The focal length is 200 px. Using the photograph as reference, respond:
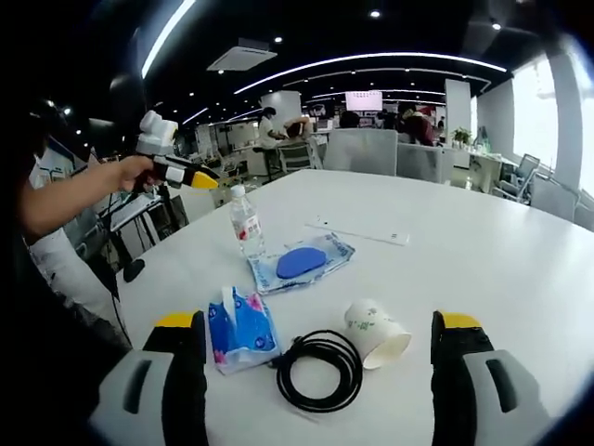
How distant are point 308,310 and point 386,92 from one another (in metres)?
6.485

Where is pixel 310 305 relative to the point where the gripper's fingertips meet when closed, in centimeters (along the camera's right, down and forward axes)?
(-1.7, 8.4, 20.6)

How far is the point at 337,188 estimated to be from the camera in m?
0.875

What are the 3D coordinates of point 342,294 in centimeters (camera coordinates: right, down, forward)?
(5.3, 12.5, 35.0)

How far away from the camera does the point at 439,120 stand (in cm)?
417.2

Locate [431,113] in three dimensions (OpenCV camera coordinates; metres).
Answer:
(3.381, -3.258, 4.221)

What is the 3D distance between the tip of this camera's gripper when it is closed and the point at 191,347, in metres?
0.092

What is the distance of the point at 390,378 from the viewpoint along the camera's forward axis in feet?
0.637

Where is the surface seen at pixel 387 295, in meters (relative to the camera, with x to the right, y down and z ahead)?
(0.136, 0.127, 0.329)

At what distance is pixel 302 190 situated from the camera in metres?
0.881

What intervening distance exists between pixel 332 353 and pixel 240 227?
1.000ft

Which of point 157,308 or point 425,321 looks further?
point 157,308

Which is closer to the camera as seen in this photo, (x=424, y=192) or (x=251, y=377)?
(x=251, y=377)

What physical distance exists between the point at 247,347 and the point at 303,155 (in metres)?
2.905

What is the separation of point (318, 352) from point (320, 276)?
170 mm

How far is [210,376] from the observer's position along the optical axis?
205 millimetres

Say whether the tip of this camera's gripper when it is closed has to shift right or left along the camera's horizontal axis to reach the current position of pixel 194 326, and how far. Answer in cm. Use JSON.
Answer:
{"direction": "left", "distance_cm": 7.6}

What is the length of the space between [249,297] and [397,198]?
2.091 ft

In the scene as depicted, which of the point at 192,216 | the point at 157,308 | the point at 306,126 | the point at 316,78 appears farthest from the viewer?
the point at 316,78

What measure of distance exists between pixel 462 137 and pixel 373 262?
10.891 ft

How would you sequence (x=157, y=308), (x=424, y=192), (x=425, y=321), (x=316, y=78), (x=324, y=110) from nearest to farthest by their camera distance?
(x=425, y=321) < (x=157, y=308) < (x=424, y=192) < (x=324, y=110) < (x=316, y=78)

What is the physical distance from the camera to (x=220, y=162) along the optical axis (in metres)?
4.542

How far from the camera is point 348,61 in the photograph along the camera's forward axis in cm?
366.9

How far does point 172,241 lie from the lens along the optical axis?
590 mm

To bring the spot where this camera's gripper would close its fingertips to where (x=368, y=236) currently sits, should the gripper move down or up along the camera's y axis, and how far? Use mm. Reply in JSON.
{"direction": "up", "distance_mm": 31}

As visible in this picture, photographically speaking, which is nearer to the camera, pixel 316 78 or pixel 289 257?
pixel 289 257

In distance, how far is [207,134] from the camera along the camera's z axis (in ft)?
15.888
